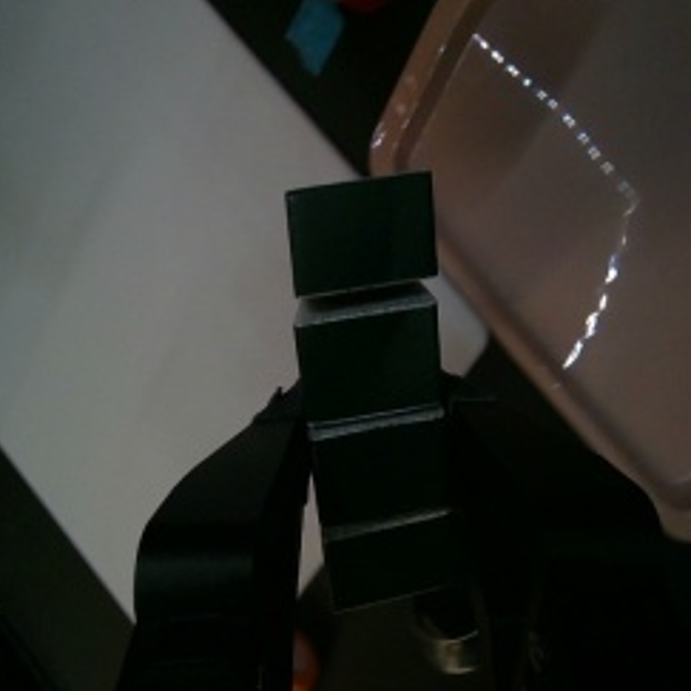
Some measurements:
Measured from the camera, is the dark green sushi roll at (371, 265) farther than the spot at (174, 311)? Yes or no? no
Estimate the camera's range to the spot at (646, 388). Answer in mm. 214 mm
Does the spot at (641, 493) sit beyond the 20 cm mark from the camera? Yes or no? no
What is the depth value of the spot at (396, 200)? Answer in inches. 4.1 in
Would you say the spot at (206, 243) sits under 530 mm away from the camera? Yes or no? yes
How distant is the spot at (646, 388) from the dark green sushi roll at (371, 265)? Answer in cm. 18.1 cm
